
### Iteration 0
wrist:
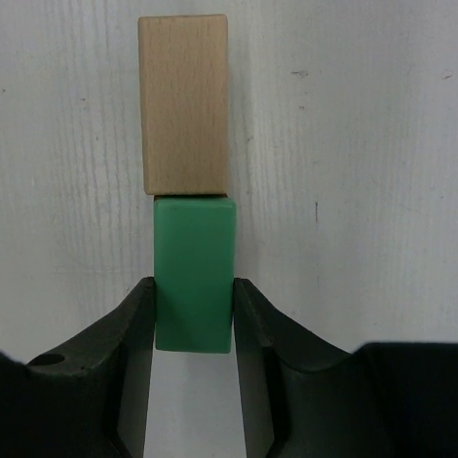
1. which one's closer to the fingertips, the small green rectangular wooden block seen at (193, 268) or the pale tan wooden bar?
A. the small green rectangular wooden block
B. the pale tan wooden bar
A. the small green rectangular wooden block

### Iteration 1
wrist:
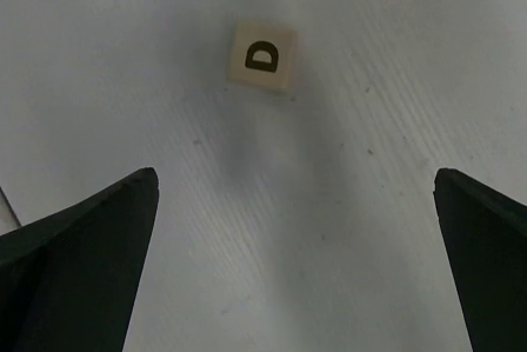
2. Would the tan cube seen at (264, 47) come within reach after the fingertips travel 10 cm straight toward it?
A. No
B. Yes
B. Yes
